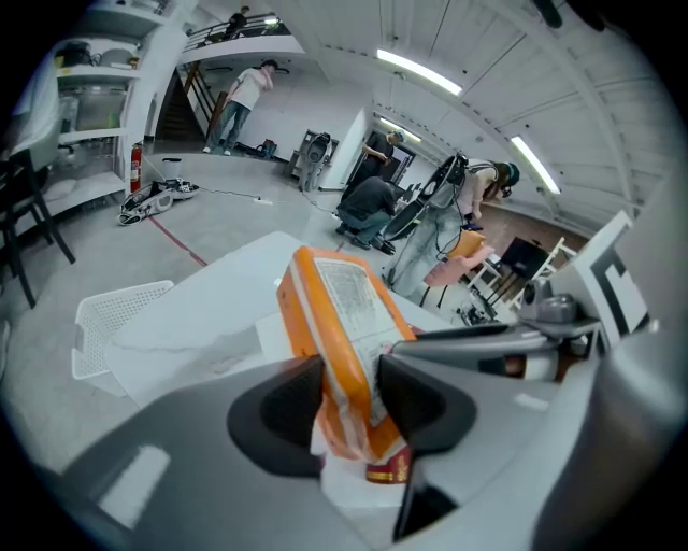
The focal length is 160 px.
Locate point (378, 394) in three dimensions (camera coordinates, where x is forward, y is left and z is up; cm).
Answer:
(8.9, -1.9, -7.6)

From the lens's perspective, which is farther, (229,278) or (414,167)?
(414,167)

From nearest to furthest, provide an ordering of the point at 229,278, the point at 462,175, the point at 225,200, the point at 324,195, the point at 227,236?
the point at 229,278
the point at 462,175
the point at 227,236
the point at 225,200
the point at 324,195

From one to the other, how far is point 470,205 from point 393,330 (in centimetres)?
124.2

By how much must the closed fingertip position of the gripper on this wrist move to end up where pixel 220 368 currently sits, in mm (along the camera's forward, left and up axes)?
(44, 168, -63)

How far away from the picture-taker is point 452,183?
34.40 inches

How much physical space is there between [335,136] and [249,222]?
3.42 metres

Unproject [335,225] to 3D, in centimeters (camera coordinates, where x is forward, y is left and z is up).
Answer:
(214.7, 18.1, 67.5)

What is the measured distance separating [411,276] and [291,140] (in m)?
4.28

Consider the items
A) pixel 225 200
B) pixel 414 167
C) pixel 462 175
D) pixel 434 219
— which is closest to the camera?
pixel 462 175

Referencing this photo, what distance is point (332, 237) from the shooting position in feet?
5.80

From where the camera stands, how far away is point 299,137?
3154mm

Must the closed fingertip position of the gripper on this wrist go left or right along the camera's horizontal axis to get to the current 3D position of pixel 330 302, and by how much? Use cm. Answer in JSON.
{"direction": "left", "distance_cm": 2.1}

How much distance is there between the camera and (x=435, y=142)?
10.927ft

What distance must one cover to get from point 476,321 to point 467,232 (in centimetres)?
118.9

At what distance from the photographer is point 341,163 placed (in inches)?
152.51

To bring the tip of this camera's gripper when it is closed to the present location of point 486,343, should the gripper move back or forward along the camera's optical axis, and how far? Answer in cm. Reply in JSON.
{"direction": "back", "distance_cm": 3.1}

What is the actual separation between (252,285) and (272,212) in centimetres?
157.9

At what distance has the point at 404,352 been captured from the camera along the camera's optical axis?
10.7cm

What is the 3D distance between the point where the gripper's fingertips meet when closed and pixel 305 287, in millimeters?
59

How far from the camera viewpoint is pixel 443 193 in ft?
3.08

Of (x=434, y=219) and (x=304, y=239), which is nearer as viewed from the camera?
(x=434, y=219)

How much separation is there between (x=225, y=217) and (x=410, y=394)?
155.9 centimetres

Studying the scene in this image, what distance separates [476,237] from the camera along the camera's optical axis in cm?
133.6

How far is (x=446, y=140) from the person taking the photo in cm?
311.7

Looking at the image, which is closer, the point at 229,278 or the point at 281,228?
the point at 229,278

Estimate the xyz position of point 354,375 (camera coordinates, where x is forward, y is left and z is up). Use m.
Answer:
(0.088, -0.003, -0.060)
